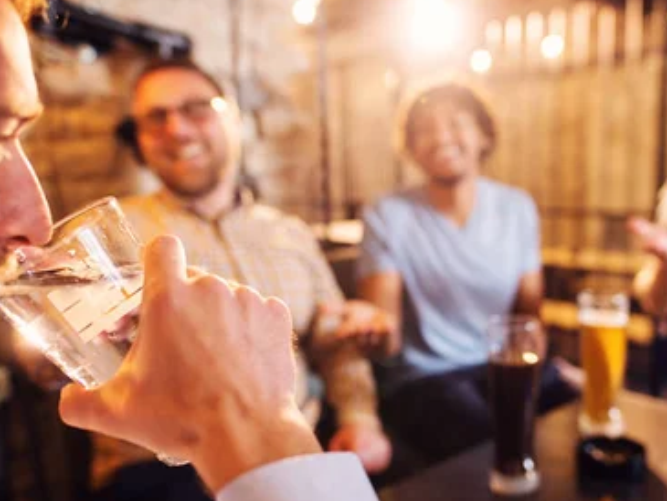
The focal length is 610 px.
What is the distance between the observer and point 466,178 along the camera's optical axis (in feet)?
7.65

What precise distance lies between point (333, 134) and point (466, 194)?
6.13 meters

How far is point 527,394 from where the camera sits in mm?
1149

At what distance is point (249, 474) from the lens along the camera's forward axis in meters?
0.55

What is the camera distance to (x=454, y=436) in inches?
72.4

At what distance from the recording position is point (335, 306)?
1644mm

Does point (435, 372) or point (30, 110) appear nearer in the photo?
point (30, 110)

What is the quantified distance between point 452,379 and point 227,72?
4.73ft

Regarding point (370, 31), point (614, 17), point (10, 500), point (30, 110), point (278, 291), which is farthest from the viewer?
point (370, 31)

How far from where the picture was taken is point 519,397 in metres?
1.14

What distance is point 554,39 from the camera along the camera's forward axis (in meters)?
5.59

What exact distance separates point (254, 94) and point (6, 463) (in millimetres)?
1570

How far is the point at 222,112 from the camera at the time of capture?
1.88 metres

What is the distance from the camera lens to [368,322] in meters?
1.46

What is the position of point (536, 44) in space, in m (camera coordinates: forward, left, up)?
(5.95, -2.01, 2.03)

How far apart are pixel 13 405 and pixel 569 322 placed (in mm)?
4554

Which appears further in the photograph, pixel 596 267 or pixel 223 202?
pixel 596 267

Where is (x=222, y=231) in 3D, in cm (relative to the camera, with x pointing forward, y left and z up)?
(180, 31, 5)

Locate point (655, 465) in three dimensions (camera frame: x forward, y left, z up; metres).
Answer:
(1.19, -0.66, -0.44)

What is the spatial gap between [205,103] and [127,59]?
0.55m

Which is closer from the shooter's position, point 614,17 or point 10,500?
point 10,500

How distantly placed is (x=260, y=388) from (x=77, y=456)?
55.4 inches

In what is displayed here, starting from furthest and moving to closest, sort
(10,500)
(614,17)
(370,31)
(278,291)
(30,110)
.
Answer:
1. (370,31)
2. (614,17)
3. (10,500)
4. (278,291)
5. (30,110)
